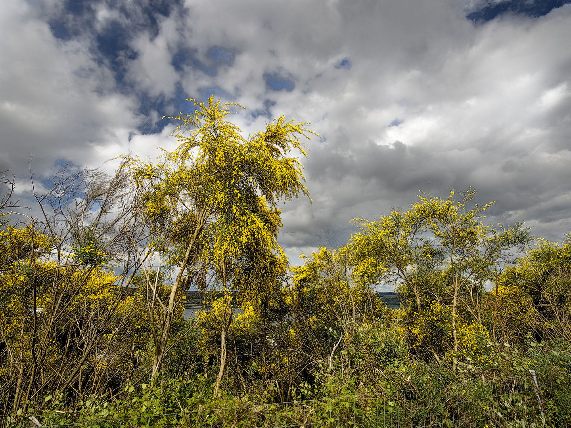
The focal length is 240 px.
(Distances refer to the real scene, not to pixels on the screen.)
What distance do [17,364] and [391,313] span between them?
15.8 metres

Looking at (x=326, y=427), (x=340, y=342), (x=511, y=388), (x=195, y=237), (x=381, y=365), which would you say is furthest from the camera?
(x=340, y=342)

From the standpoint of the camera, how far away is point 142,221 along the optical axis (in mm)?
3659

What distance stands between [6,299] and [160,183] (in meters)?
11.1

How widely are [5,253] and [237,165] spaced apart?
34.4 ft

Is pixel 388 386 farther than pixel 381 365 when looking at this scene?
No

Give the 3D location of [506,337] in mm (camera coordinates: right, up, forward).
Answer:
(8061, -4518, 8783)

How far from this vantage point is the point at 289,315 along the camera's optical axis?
13.2 meters

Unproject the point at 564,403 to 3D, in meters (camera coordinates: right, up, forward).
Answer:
(3.66, -2.49, 3.15)

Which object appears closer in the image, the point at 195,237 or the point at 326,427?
the point at 326,427

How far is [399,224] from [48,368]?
15438 millimetres

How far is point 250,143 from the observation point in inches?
304

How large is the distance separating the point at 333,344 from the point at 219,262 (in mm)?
5842

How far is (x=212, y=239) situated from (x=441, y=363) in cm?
620

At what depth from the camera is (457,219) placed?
12818 mm

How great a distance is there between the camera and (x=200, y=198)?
6632mm

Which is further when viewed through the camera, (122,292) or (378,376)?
(378,376)

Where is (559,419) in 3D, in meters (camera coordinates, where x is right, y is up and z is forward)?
(3.55, -2.67, 3.11)

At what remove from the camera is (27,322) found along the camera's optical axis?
110 inches

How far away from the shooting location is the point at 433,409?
124 inches

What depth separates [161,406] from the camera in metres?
3.16

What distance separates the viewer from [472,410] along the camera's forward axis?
303 cm

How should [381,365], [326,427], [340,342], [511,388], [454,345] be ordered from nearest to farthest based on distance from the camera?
[326,427], [511,388], [381,365], [340,342], [454,345]
